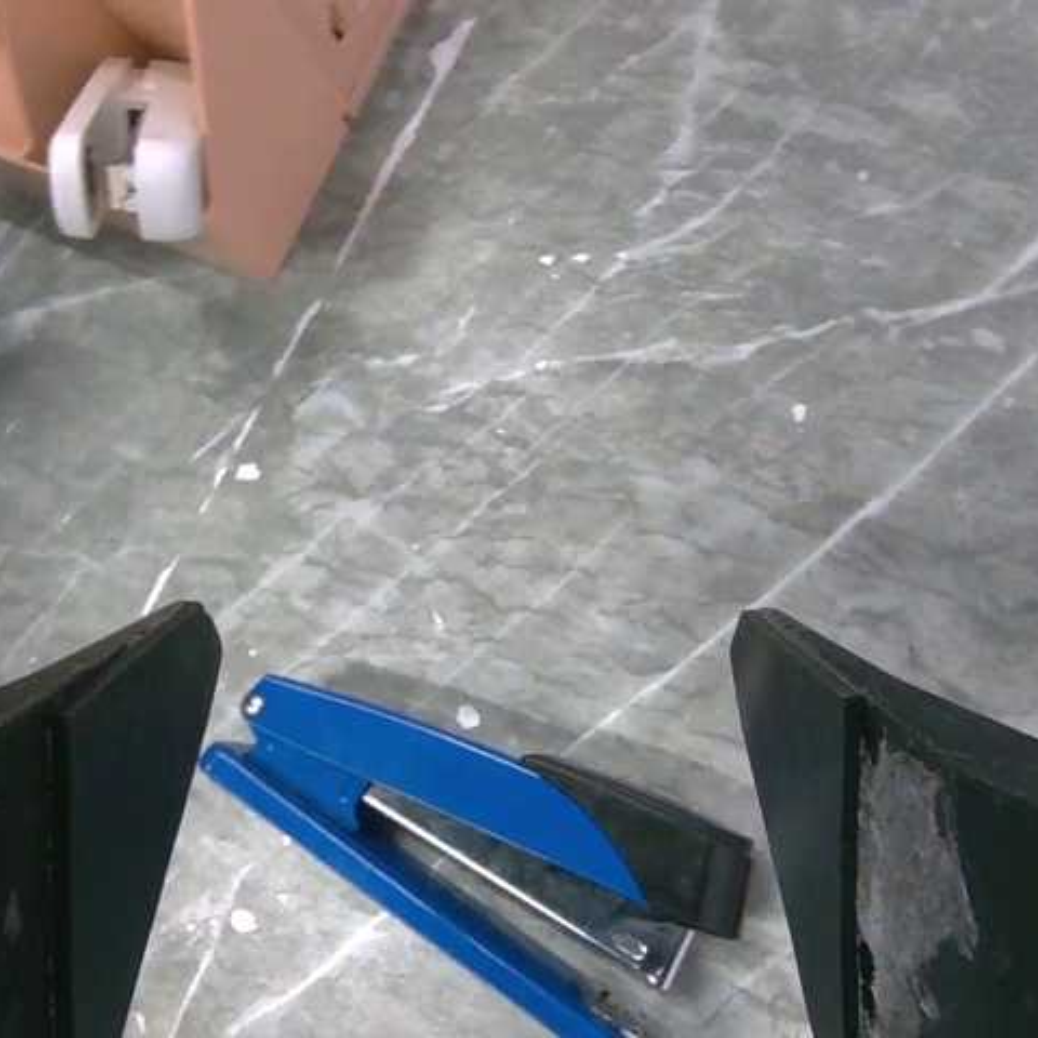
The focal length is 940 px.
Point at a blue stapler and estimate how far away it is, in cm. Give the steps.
Location: (398, 799)
Edges: (254, 744), (684, 952)
Span in pixels = √((684 - 254)² + (952 - 744)²) = 478 px
True span ≈ 13.0 cm
Depth = focal length · true span / span in pixels = 940 · 13.0 / 478 = 25.6 cm
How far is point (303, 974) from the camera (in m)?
0.277
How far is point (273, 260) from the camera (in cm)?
32.4
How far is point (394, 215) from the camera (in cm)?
32.0
